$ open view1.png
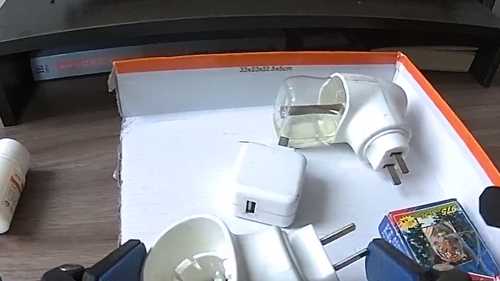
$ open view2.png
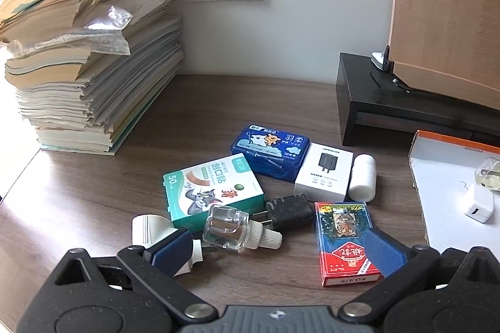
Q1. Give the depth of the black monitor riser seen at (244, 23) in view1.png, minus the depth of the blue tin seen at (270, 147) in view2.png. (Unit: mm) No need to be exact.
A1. -55

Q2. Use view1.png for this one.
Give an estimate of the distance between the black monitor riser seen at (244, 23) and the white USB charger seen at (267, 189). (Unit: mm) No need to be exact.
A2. 127

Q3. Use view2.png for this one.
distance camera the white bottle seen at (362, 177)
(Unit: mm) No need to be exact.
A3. 297

